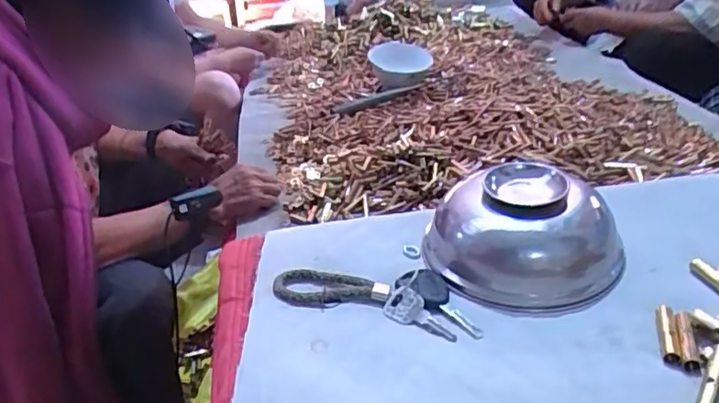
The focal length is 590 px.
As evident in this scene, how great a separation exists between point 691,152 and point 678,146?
0.024m

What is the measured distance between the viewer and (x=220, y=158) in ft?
3.278

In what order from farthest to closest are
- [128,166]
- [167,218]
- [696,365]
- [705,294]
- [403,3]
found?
[403,3] → [128,166] → [167,218] → [705,294] → [696,365]

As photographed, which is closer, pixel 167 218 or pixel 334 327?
pixel 334 327

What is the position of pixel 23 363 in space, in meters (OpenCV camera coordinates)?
(-0.439, 0.212, 0.767)

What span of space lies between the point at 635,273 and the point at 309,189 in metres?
0.602

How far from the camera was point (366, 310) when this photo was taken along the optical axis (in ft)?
1.274

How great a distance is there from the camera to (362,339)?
36.2cm

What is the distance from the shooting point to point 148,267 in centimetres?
77.8

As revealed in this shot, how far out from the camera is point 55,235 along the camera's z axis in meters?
0.713

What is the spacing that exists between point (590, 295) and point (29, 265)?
641 mm

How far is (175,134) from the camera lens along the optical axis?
1028mm

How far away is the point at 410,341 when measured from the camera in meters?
0.366

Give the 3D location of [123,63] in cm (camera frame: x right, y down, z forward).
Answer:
(-38.9, -22.7, 96.6)

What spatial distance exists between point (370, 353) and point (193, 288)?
3.032ft

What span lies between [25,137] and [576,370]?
65.1 cm

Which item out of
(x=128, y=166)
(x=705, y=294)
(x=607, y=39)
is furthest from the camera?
(x=607, y=39)

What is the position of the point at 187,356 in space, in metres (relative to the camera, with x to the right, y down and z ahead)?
(-0.319, 0.289, 1.090)

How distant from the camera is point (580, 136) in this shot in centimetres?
100.2

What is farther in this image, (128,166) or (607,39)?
(607,39)

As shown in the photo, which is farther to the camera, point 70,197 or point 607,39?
point 607,39

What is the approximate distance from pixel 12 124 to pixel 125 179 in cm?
40.5

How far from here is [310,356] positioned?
344mm
